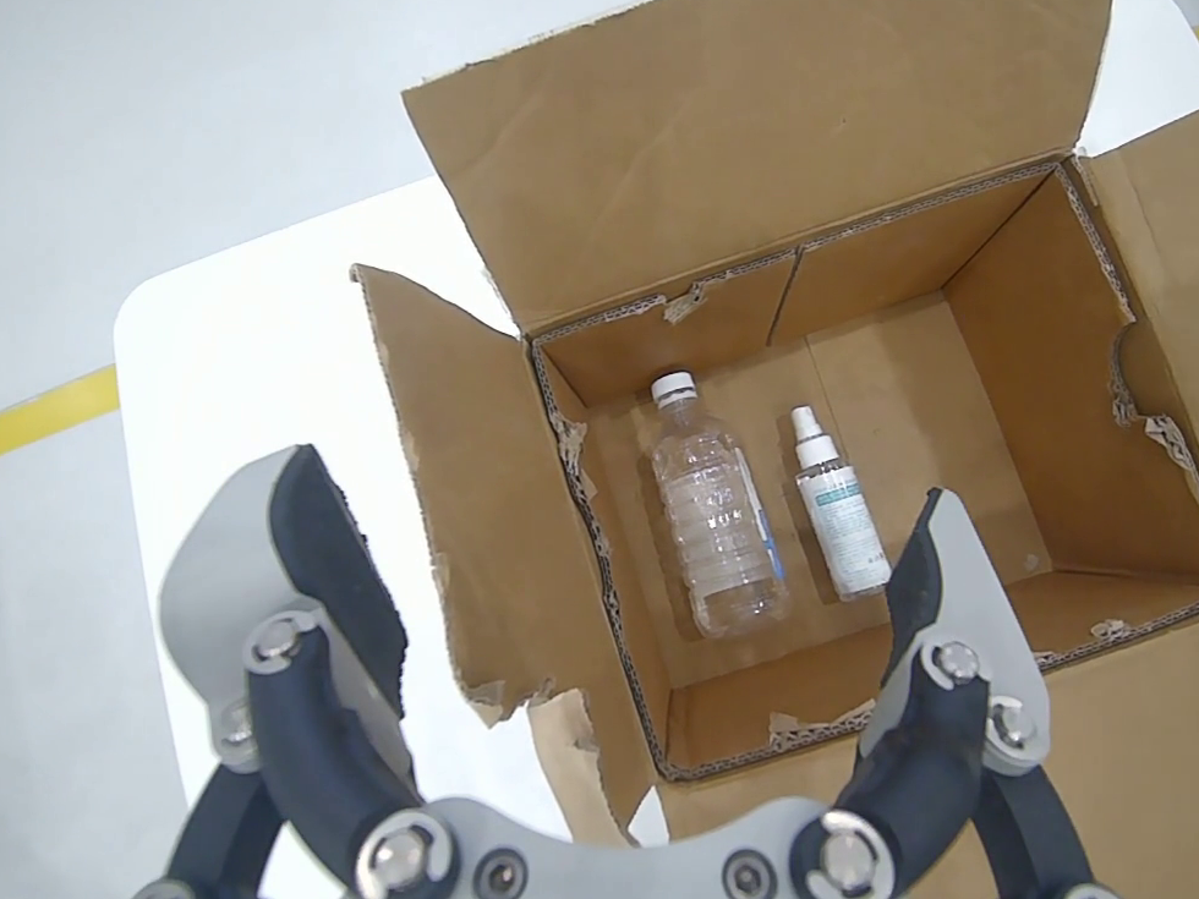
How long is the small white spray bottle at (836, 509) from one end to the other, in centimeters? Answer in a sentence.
The object referred to as the small white spray bottle at (836, 509) is roughly 13.8 cm long.
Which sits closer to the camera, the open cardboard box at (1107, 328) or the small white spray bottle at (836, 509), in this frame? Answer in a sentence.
Between the open cardboard box at (1107, 328) and the small white spray bottle at (836, 509), the one closer to the camera is the open cardboard box.
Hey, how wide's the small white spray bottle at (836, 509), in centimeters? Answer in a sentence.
The true width of the small white spray bottle at (836, 509) is 3.9 cm.
